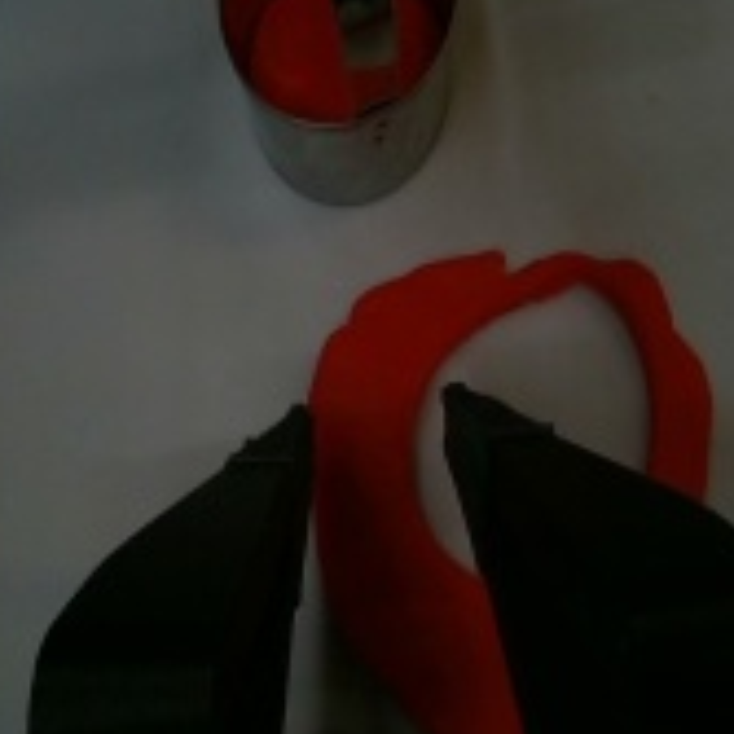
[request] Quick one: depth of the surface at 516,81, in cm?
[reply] 19.2 centimetres.
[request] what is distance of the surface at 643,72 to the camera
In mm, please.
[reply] 189 millimetres.
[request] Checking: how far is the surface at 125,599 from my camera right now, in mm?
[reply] 79 millimetres.
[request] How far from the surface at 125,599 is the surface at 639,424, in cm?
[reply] 13.0 centimetres.
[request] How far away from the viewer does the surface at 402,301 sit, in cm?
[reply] 17.6 centimetres.
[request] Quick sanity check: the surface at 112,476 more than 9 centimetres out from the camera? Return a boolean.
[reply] True
